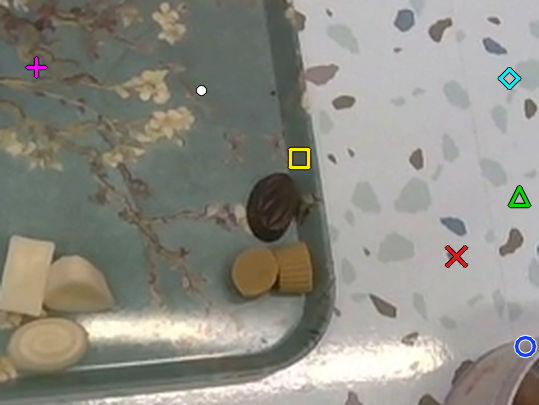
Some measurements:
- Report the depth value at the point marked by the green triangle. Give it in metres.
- 0.46 m
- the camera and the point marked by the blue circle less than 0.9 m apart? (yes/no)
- Yes
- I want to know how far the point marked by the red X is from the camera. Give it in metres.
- 0.44 m
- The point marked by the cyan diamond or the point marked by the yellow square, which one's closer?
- The point marked by the yellow square
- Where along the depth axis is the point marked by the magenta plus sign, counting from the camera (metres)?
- 0.41 m
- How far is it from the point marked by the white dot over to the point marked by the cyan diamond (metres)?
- 0.19 m
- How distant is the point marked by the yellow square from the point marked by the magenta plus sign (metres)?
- 0.15 m
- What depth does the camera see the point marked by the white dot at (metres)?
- 0.43 m
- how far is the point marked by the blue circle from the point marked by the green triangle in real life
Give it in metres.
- 0.11 m
